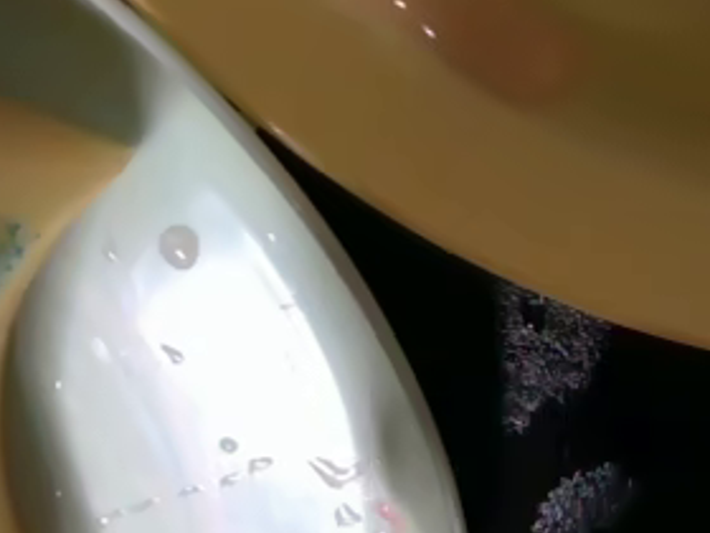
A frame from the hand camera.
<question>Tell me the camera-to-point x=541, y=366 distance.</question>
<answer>9.6 cm</answer>
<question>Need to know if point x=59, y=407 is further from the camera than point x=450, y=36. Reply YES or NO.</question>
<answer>YES</answer>
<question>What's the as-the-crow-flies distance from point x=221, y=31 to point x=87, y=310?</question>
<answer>3.8 cm</answer>
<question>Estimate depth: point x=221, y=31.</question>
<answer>7.7 cm</answer>
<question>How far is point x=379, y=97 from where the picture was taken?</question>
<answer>8.2 cm</answer>
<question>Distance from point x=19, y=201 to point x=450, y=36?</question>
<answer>4.4 cm</answer>
